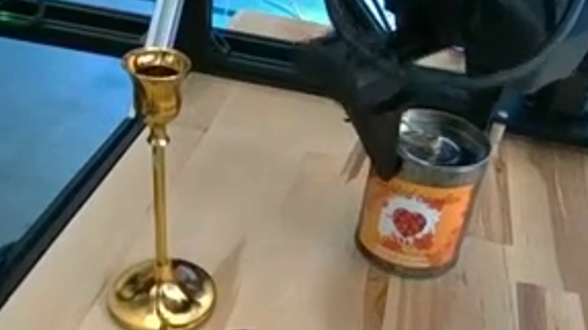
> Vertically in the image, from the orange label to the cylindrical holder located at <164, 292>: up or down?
Down
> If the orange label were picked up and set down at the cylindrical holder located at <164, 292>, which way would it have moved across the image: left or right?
Left
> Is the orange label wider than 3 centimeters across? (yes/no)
Yes
